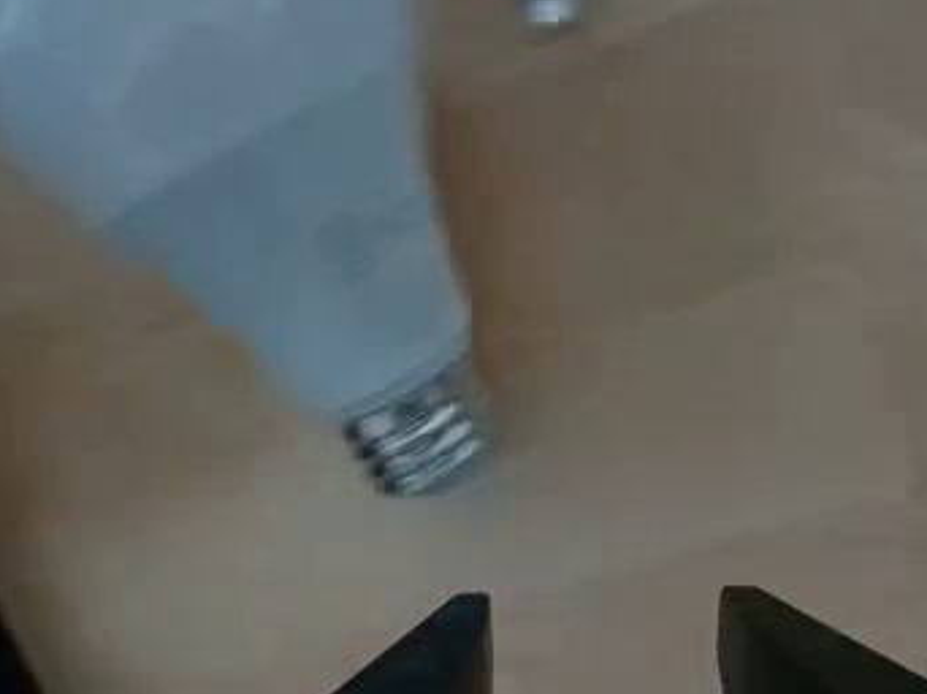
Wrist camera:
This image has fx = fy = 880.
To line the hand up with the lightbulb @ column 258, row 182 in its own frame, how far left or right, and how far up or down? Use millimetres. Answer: Move 46 mm left and 52 mm up.
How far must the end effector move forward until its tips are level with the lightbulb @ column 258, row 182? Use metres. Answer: About 0.029 m.
